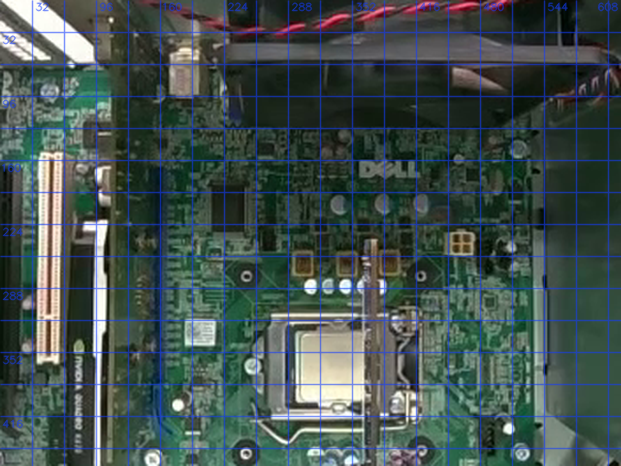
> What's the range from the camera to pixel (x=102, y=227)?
232 mm
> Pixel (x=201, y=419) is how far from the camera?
299 mm
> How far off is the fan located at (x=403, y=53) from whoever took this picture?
160 mm
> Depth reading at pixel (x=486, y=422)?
301 mm
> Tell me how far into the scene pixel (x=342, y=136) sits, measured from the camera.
295 mm
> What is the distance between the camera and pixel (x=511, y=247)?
300 mm
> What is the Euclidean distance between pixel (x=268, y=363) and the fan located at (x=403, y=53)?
171 mm
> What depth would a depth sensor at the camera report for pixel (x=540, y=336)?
310 mm
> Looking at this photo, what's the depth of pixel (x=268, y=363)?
295 mm
